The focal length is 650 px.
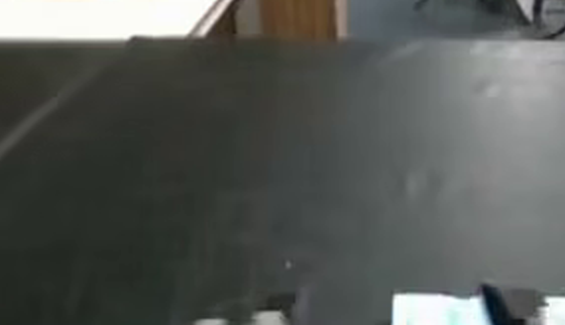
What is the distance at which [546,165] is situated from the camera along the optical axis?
1.156 ft

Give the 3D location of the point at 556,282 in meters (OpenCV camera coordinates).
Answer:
(0.119, 0.052, 0.270)

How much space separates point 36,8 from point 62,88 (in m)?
0.230

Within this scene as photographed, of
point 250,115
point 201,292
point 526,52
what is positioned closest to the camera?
point 201,292

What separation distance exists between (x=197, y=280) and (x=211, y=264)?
0.45 inches

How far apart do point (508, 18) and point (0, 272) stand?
309.2cm

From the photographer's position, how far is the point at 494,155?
0.365 meters

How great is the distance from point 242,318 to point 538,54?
34.4 cm

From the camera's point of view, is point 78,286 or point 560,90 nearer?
point 78,286

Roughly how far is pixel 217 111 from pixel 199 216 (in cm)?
12.0

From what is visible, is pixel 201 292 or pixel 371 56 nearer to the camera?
pixel 201 292

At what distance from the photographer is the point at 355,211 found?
12.95 inches

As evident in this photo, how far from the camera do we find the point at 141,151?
0.400 metres

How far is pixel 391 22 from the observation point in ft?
10.226

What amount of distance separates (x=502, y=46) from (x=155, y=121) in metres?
0.276

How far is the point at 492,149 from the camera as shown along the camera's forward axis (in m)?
0.370

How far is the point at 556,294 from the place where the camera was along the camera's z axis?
0.865 feet

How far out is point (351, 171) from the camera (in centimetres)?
36.2

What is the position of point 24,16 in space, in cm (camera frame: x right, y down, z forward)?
(-24.4, -14.0, 66.2)

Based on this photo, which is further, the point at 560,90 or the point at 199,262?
the point at 560,90

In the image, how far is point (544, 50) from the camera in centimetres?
49.7

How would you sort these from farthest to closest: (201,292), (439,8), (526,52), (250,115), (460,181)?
(439,8)
(526,52)
(250,115)
(460,181)
(201,292)

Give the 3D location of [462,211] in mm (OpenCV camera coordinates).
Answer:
(92, 25, 321)
